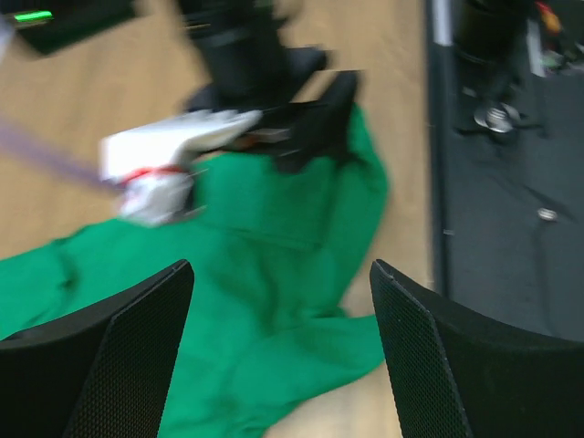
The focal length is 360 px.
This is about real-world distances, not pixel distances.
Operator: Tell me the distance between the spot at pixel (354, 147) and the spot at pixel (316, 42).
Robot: ~162 millimeters.
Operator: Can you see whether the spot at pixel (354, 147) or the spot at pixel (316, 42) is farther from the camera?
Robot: The spot at pixel (316, 42).
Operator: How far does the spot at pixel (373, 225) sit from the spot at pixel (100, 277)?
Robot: ~296 millimeters.
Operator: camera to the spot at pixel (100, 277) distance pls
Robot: ~388 millimeters.
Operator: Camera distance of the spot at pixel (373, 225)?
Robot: ~321 millimeters.
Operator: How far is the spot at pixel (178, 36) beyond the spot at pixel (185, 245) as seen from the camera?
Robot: ~125 millimeters.
